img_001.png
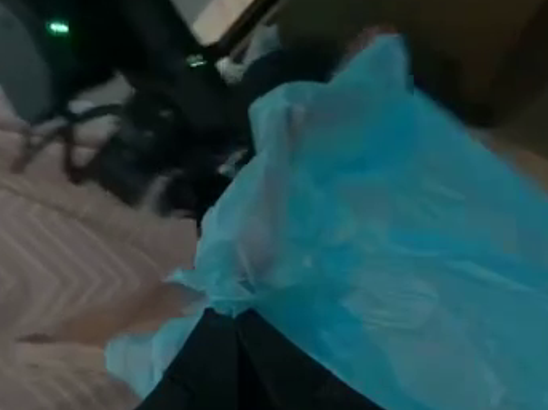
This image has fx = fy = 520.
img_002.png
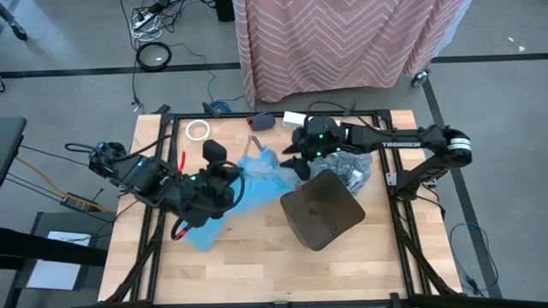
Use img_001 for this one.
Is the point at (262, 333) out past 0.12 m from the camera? nope
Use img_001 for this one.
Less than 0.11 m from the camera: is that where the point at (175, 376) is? yep
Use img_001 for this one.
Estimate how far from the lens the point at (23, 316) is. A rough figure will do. 1.10 m
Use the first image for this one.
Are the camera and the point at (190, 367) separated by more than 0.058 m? yep
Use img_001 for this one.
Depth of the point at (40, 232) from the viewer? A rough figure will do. 1.25 m
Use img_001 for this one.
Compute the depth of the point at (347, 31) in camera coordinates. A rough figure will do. 0.38 m
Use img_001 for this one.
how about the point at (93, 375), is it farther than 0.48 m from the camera yep
